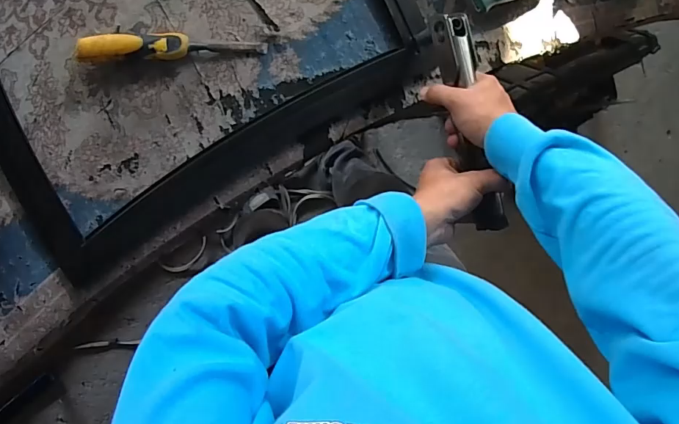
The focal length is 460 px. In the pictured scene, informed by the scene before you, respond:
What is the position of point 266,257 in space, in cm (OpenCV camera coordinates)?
(-5.4, 3.2, 33.0)

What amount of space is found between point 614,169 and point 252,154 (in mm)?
361

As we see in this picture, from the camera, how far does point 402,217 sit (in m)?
0.383

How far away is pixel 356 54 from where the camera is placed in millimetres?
507

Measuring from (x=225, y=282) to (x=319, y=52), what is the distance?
0.300 meters

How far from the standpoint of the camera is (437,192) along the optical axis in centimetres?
41.7

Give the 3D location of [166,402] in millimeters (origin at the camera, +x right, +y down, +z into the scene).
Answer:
(-98, 96, 217)

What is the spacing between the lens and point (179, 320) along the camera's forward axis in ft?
0.864

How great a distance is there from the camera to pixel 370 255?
36.6 centimetres

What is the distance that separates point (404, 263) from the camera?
15.42 inches

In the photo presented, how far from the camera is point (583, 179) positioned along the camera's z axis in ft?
1.079

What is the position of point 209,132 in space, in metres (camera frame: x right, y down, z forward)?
(-0.144, -0.089, 0.478)

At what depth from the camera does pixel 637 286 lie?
263mm

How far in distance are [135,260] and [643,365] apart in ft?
1.631

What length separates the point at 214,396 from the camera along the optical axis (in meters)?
0.234
